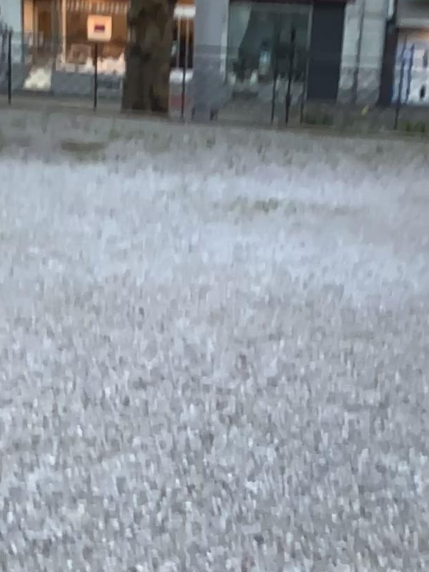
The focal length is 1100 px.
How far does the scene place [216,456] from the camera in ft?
13.1

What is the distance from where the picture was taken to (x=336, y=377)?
4.90m

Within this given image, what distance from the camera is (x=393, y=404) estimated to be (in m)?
4.60

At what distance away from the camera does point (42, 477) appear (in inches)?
147

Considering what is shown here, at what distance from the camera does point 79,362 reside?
498 centimetres

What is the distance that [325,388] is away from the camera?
4.77 m
